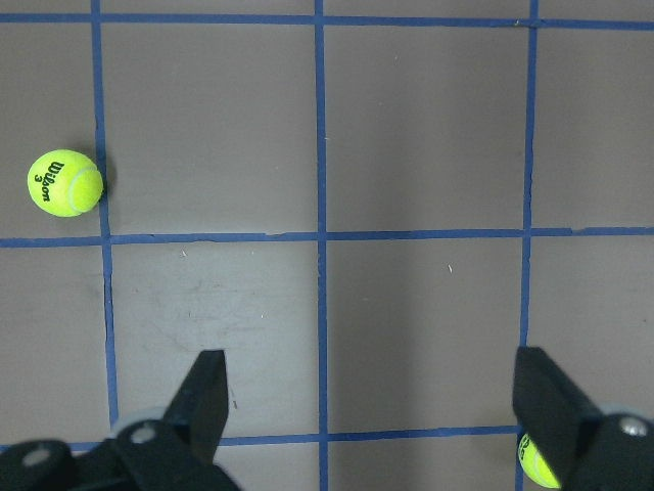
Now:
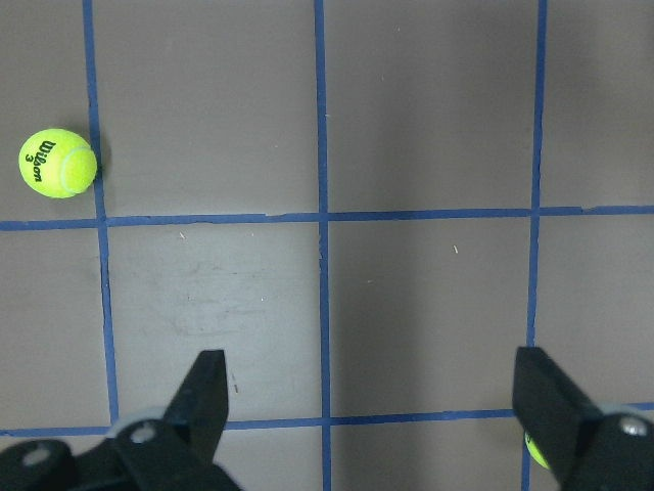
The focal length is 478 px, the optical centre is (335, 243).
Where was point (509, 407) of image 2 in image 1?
[503, 423]
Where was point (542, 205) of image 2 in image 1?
[533, 226]
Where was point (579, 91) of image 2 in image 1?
[568, 118]
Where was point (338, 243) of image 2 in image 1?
[336, 262]
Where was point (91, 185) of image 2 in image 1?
[97, 204]
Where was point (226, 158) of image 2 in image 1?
[228, 178]
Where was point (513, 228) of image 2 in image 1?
[505, 248]
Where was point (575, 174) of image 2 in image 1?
[565, 196]
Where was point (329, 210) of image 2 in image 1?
[327, 229]
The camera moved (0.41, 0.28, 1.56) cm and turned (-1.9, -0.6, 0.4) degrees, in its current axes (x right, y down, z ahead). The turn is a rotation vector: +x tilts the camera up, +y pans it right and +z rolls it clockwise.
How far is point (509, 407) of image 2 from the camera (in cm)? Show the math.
Same point in image 1: (503, 423)
Lens distortion: small
With the camera's turn undone = (503, 423) rotated by (1.9, 0.6, -0.4) degrees = (508, 405)
Disparity in y = 405 - 407 = -2 px, too small to triangulate
Estimated depth ≈ 56.0 cm
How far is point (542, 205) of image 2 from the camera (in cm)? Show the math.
Same point in image 1: (533, 226)
Lens distortion: small
With the camera's turn undone = (533, 226) rotated by (1.9, 0.6, -0.4) degrees = (539, 209)
Disparity in y = 209 - 205 = 4 px, too small to triangulate
Estimated depth ≈ 53.6 cm
